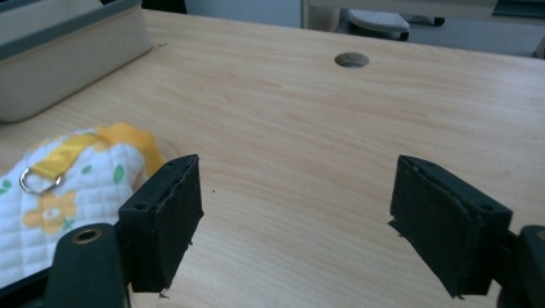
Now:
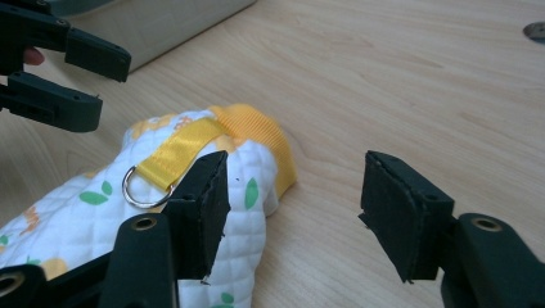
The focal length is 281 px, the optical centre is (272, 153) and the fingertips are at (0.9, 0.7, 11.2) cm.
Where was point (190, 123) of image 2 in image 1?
[75, 137]
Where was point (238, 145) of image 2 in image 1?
[111, 146]
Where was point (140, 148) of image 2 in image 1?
[34, 156]
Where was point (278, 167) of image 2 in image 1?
[144, 158]
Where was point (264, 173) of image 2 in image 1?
[129, 161]
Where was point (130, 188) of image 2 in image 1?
[26, 181]
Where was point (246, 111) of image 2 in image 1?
[122, 126]
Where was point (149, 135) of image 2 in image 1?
[42, 148]
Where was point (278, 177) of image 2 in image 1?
[146, 165]
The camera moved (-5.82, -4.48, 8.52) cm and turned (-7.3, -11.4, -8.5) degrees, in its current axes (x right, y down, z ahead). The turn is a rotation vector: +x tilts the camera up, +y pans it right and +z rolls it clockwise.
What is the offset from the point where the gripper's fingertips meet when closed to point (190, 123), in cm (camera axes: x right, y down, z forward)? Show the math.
Same point in image 1: (75, 137)
Lens distortion: small
Corrected for the turn = (75, 137) rotated by (7.3, 11.4, 8.5) degrees = (152, 82)
Parallax in y = 82 − 123 = -41 px
Pixels from centre = 82 − 153 = -71 px
Depth = (focal length × move down − pixels from centre × move ahead) / parallax = (281 × (-4.48) − (-71) × 8.52) / (-41) = (-1258.88 − (-604.92)) / (-41) = -653.96 / (-41) = 16.0 cm
Right of the camera = (x − centre x) × depth / focal length = (190 − 272) × 16.0 / 281 = -4.7 cm
Down from the camera = (y − centre y) × depth / focal length = (123 − 153) × 16.0 / 281 = -1.7 cm
From the fingertips = (right, down, depth) − fingertips = (-4.7, -1.7, 16.0) − (0.9, 0.7, 11.2) = (-5.6, -2.4, 4.8) cm
Between the fingers? no
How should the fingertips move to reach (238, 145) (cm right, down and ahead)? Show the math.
Same point in image 1: (111, 146)
Lens distortion: small
Corrected for the turn = (111, 146) rotated by (7.3, 11.4, 8.5) degrees = (182, 94)
Parallax in x = 182 − 238 = -56 px
Pixels from centre = 182 − 272 = -90 px
Depth = (focal length × move right − pixels from centre × move ahead) / parallax = (281 × (-5.82) − (-90) × 8.52) / (-56) = (-1635.42 − (-766.8)) / (-56) = -868.62 / (-56) = 15.5 cm
Right of the camera = (x − centre x) × depth / focal length = (238 − 272) × 15.5 / 281 = -1.9 cm
Down from the camera = (y − centre y) × depth / focal length = (145 − 153) × 15.5 / 281 = -0.4 cm
From the fingertips = (right, down, depth) − fingertips = (-1.9, -0.4, 15.5) − (0.9, 0.7, 11.2) = (-2.8, -1.1, 4.3) cm
Between the fingers? no
